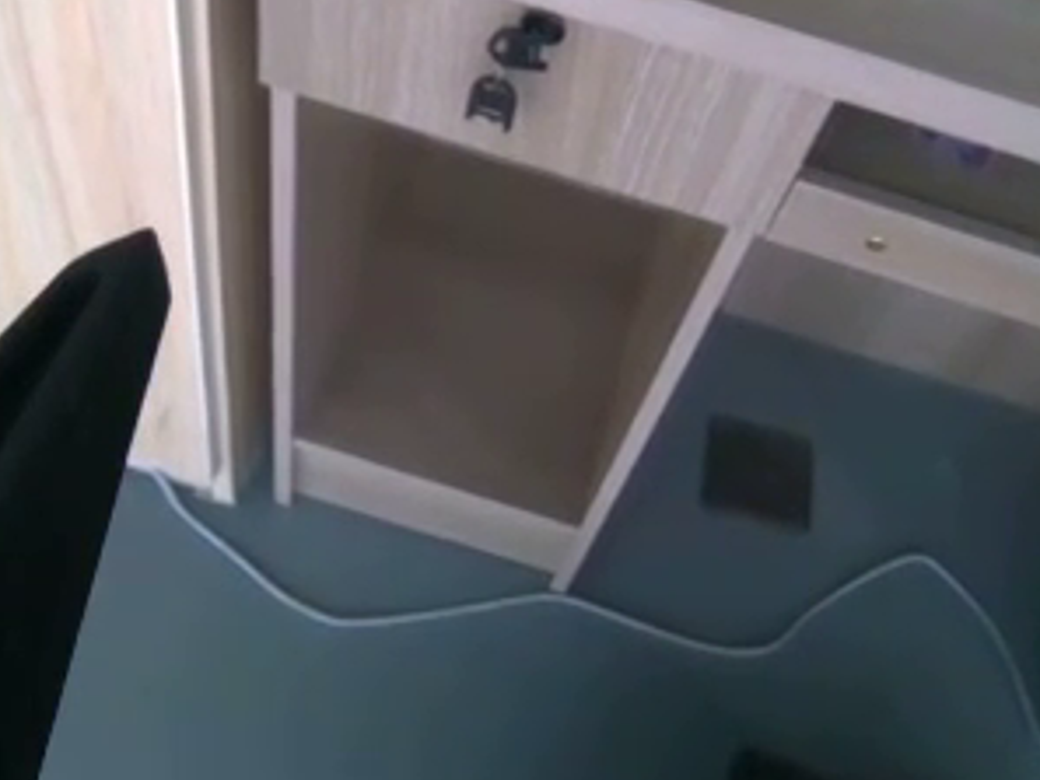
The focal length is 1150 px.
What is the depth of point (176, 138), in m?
0.66
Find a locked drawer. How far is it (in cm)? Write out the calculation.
Location: (646, 120)
Edge pixels: (259, 0), (798, 163)
Apparent size = sqrt((798 - 259)**2 + (163 - 0)**2) = 563 px
Actual size ~ 28.7 cm
Depth = focal length * actual size / apparent size = 1150 * 28.7 / 563 = 58.6 cm
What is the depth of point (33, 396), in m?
0.10
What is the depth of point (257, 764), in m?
0.97
